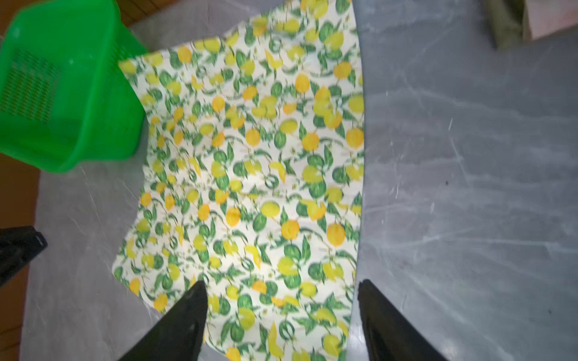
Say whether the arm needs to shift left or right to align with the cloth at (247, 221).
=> Compared with the jaws, the cloth at (247, 221) is off to the left.
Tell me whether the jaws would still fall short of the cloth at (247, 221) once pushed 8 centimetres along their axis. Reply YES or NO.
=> YES.
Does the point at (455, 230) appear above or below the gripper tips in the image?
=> In the image, the point at (455, 230) is above the gripper tips.
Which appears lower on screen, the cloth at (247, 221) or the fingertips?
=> In the 2D image, the fingertips appear lower than the cloth at (247, 221).
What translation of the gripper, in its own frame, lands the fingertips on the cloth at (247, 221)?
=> In gripper coordinates, the offset from the fingertips to the cloth at (247, 221) is 4.2 centimetres to the left, 8.1 centimetres down and 14.9 centimetres forward.
